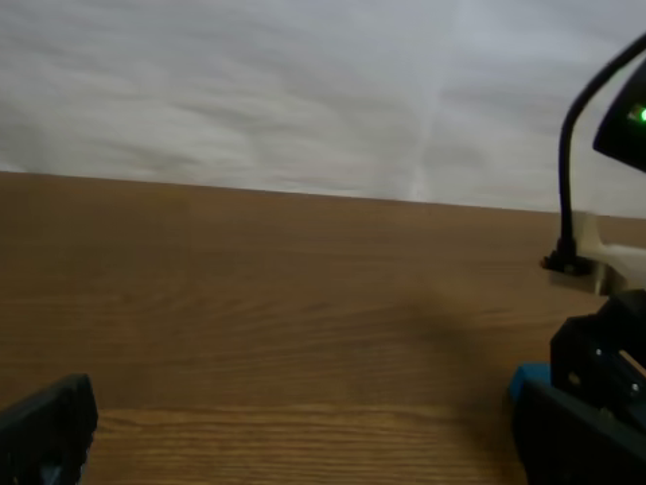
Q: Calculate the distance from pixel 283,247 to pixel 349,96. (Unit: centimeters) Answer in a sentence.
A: Measured point to point, pixel 283,247 and pixel 349,96 are 23.6 cm apart.
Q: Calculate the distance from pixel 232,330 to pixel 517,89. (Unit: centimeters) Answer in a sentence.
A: Measured point to point, pixel 232,330 and pixel 517,89 are 52.1 cm apart.
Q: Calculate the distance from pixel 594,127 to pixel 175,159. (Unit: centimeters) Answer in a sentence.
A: Measured point to point, pixel 594,127 and pixel 175,159 are 61.7 cm apart.
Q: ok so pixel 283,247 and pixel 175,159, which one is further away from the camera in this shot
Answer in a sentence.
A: Of the pair pixel 283,247 and pixel 175,159, the one farther out is pixel 175,159.
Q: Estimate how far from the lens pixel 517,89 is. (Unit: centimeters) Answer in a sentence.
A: Pixel 517,89 has a depth from the camera of 62.4 cm.
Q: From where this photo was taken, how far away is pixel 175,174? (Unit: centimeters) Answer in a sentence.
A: Pixel 175,174 is at a depth of 61.1 cm.
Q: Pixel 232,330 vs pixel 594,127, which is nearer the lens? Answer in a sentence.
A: Between pixel 232,330 and pixel 594,127, the lens is nearest to pixel 232,330.
